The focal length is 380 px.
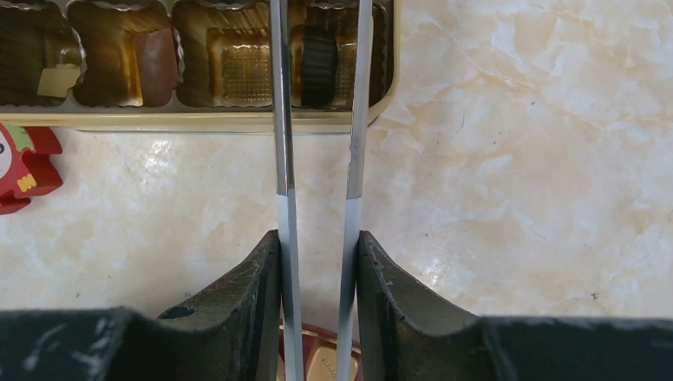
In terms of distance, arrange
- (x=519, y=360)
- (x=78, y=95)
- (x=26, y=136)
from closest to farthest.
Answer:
(x=519, y=360) < (x=78, y=95) < (x=26, y=136)

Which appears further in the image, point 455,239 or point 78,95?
point 455,239

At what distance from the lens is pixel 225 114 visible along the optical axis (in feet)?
0.478

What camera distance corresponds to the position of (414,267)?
0.206m

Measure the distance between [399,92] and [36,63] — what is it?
0.179 m

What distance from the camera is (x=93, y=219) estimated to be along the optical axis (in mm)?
207

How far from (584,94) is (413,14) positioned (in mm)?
101

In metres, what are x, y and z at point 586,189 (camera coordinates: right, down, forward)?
(0.135, 0.000, 0.202)

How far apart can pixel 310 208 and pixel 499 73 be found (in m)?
0.124

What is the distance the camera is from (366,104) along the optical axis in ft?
0.426

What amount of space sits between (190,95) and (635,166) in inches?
9.03

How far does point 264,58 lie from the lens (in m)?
0.192

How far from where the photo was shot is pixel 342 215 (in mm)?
205

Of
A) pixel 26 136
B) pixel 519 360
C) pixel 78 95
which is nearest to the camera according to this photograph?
pixel 519 360

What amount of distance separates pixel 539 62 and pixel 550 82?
0.012m

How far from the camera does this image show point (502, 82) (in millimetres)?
199

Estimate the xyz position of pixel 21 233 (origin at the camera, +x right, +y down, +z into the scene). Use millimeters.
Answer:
(-179, 25, 208)

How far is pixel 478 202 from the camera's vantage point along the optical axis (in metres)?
0.203

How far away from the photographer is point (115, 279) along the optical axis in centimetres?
20.9

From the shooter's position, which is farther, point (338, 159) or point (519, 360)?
point (338, 159)

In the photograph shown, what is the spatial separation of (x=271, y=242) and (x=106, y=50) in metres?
0.124

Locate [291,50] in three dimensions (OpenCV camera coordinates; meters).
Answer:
(-0.022, -0.069, 0.183)
